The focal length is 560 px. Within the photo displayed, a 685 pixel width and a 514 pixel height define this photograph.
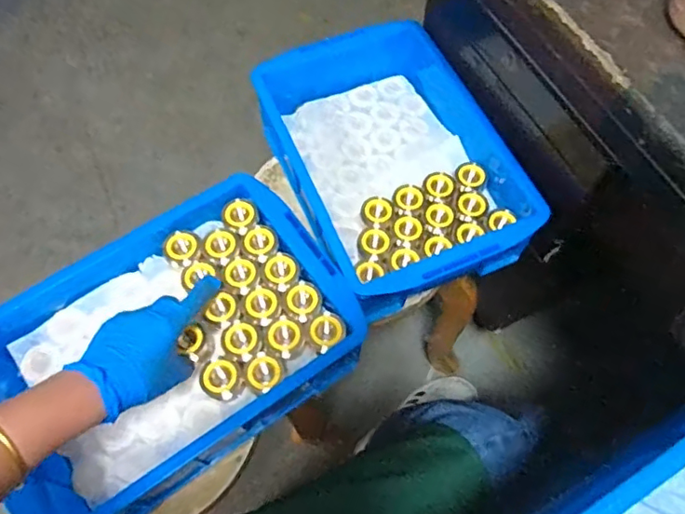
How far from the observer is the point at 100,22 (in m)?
1.47

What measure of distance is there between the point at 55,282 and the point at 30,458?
0.24 metres

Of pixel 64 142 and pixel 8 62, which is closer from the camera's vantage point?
pixel 64 142

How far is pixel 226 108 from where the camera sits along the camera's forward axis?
1.39m

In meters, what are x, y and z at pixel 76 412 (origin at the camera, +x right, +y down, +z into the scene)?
(-0.195, 0.114, 0.412)

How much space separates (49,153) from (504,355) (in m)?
1.10

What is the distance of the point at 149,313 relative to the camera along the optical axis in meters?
0.50

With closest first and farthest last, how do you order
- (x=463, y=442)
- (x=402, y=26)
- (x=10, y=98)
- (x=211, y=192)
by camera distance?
(x=463, y=442) < (x=211, y=192) < (x=402, y=26) < (x=10, y=98)

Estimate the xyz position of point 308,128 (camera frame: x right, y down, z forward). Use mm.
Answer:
(-46, -172, 751)

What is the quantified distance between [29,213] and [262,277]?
85.3cm

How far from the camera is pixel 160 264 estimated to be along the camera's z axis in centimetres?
62.3

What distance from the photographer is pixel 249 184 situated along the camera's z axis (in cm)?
62.7

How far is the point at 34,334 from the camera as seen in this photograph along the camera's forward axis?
0.60 meters

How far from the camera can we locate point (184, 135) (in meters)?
1.34

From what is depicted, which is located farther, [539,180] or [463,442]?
[539,180]

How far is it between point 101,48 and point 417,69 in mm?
1048

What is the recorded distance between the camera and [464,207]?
67.2 cm

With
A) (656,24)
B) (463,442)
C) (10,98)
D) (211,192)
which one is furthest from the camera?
(10,98)

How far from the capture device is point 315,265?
588 millimetres

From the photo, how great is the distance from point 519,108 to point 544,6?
0.19 m

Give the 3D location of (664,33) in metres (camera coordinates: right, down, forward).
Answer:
(0.241, -0.167, 0.420)

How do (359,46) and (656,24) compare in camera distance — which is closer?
(656,24)

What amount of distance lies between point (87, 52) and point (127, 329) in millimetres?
1241
